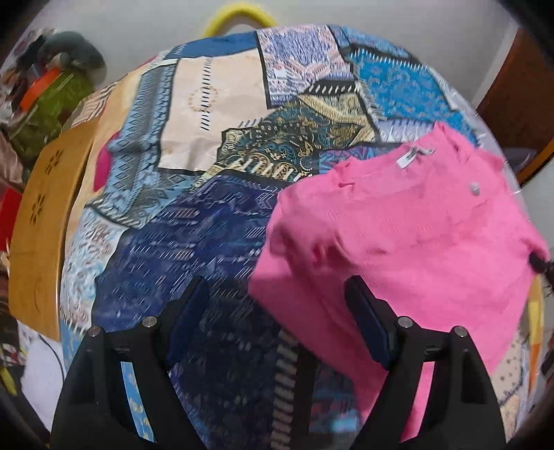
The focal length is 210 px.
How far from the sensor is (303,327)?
120 millimetres

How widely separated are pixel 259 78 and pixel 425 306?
37.5cm

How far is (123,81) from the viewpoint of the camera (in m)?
0.306

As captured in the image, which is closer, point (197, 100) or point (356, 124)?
point (356, 124)

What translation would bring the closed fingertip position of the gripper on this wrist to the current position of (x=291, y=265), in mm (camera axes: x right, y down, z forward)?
(9, -8, 1)

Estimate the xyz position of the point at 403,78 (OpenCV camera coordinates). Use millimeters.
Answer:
(262, -301, 308)

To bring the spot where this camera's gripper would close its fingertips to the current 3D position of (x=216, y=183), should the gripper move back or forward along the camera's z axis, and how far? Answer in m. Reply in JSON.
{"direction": "forward", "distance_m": 0.048}

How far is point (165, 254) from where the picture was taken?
0.171m

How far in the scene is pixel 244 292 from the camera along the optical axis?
13.8cm

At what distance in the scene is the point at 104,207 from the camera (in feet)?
0.671

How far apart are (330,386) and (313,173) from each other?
18.0cm

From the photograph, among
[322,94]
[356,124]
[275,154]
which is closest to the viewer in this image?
[275,154]

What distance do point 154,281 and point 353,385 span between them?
18.1cm

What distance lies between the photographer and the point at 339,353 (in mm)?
107

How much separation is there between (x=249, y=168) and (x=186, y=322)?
0.477ft

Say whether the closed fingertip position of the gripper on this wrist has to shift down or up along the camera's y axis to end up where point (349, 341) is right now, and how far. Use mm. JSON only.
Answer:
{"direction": "down", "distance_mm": 34}

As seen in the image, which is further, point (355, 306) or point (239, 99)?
point (239, 99)

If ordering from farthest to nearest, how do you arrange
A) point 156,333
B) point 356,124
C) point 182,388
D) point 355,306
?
1. point 356,124
2. point 182,388
3. point 355,306
4. point 156,333

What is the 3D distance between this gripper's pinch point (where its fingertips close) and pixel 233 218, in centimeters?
6.8

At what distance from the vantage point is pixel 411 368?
0.150ft

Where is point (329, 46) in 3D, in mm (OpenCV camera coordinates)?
(107, -368, 318)

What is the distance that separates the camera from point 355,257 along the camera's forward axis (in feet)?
0.386

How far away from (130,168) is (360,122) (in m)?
0.314

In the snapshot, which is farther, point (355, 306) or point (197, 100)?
point (197, 100)

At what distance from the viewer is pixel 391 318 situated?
2.81 inches

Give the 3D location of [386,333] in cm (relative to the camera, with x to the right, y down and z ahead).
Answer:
(4.1, 4.1, 6.4)

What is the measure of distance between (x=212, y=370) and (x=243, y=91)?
1.193ft
